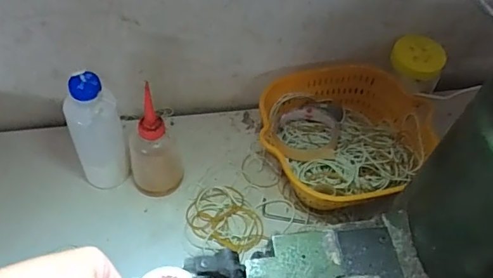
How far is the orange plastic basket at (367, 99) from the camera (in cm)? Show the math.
Endpoints: (258, 136), (438, 137)
Actual span ≈ 24.2 cm
Span in pixels = √((438 - 258)² + (137 - 136)²) = 180 px
Focal length ≈ 470 px
Distance from the camera = focal length × actual span / span in pixels = 470 × 24.2 / 180 = 63.2 cm
